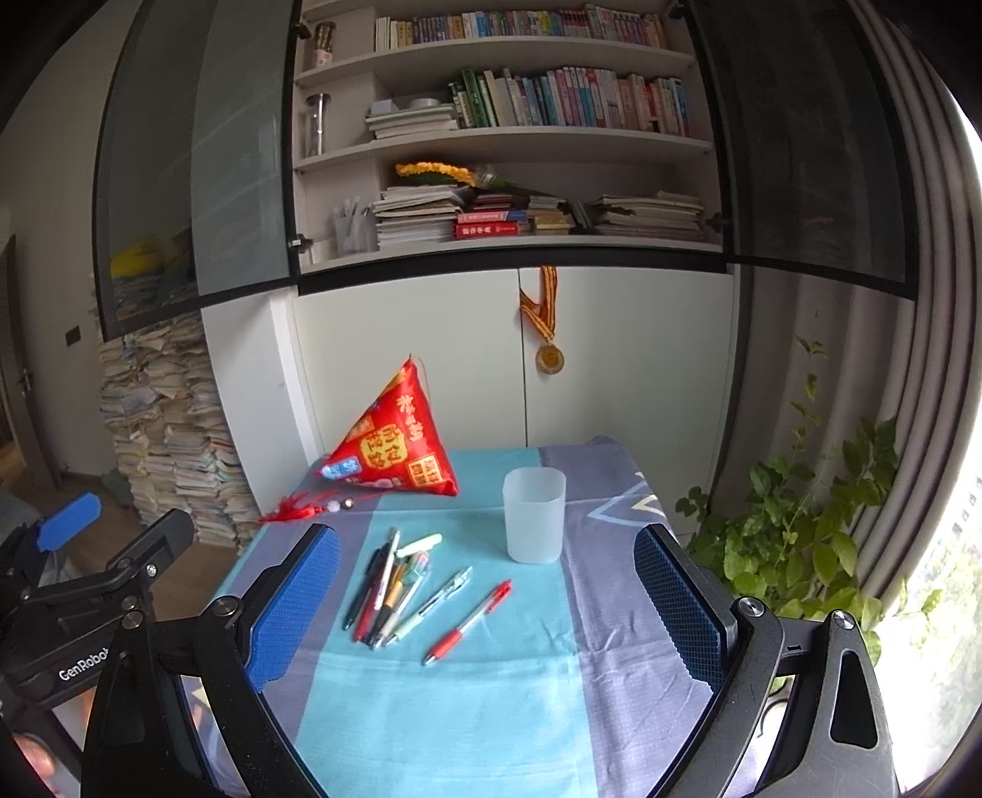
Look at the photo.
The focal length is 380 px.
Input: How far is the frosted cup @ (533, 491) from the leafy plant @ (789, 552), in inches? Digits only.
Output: 19.1
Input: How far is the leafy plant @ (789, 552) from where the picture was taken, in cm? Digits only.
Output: 46.5
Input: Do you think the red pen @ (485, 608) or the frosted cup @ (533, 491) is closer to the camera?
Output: red pen
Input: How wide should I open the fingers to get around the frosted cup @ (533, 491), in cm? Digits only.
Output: 6.3
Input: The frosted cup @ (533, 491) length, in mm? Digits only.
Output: 113
